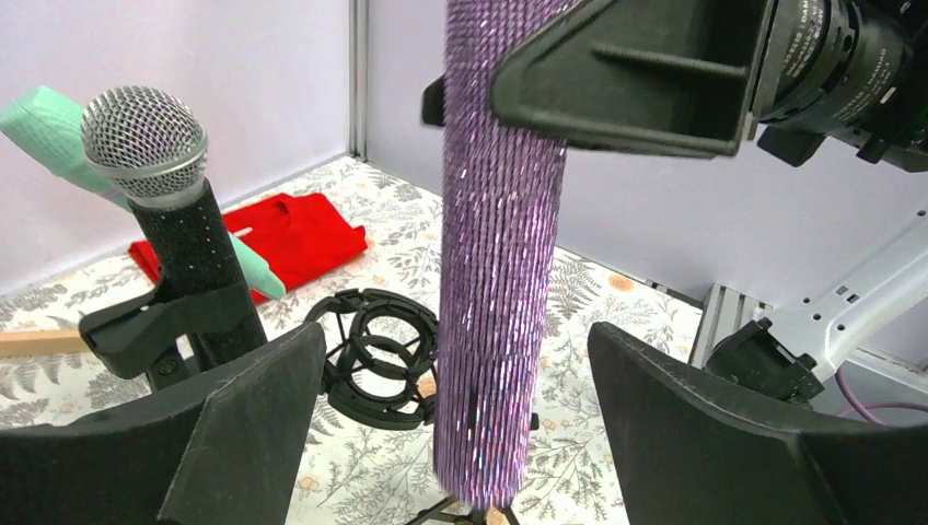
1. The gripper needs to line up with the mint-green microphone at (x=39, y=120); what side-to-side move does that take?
24.9 centimeters left.
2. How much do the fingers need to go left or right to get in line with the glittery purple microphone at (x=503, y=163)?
1.3 centimeters right.
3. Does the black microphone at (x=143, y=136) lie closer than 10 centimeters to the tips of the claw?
No.
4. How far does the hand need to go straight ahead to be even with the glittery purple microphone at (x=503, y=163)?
3.2 centimeters.
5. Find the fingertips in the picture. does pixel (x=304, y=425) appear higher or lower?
Lower.
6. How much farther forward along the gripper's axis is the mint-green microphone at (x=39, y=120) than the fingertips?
16.0 centimeters.
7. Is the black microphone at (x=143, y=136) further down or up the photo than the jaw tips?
Up.
